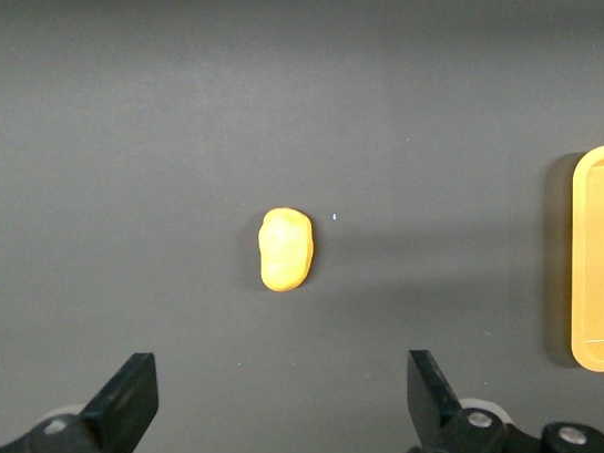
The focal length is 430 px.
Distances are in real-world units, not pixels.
How far are the spot at [208, 26] and the spot at [3, 60] from each other? Tell me briefly. Just about 0.236m.
camera to the spot at [334, 136] distance pls
Tell me briefly. Looks like 0.486m.
Estimate how far from the lens the spot at [523, 281] is. Tell me briefly. Somewhere near 0.506m.
distance camera the spot at [21, 202]
Tell me briefly. Roughly 0.510m.
What's the distance from my viewpoint to the spot at [208, 26]? Answer in a sentence. The camera is 0.471m from the spot at [208, 26].
Can you measure the spot at [334, 136] to the spot at [523, 281]? Tell me briefly. Estimated: 0.284m.
